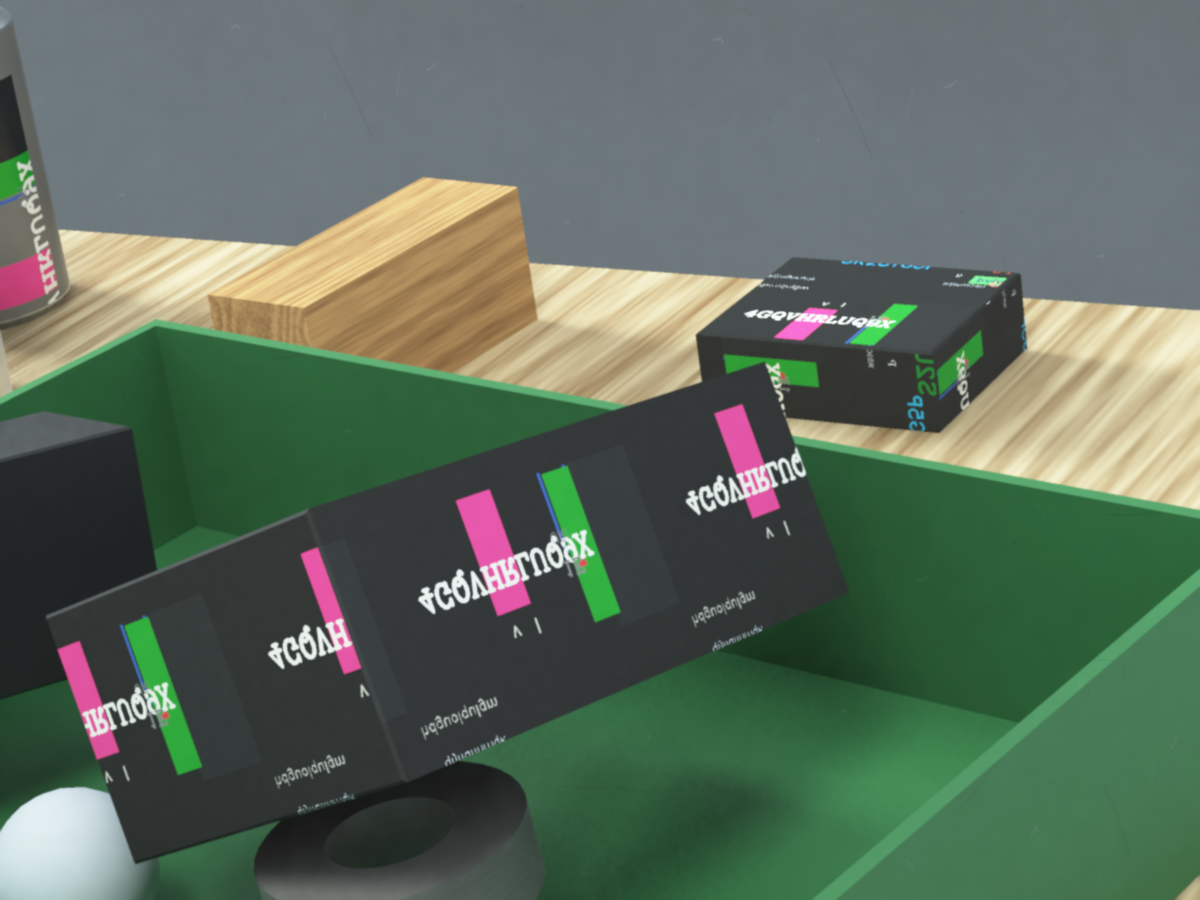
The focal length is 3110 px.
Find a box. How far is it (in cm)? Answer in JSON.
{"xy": [443, 612], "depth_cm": 69.1}
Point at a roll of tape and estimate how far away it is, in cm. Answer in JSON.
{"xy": [417, 821], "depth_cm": 75.2}
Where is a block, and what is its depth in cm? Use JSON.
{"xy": [397, 280], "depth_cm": 110.6}
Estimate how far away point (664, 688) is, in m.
0.883
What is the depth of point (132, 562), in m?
0.858
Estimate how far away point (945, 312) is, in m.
1.047
